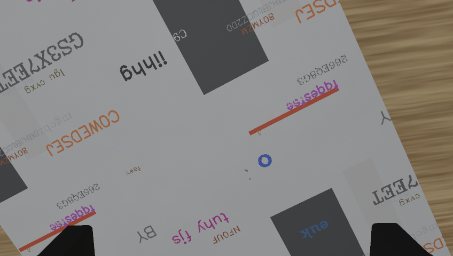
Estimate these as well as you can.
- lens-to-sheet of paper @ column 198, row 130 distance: 6.9 inches
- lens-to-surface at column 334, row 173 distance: 7.0 inches
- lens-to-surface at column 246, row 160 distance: 7.0 inches
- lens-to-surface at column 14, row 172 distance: 7.1 inches
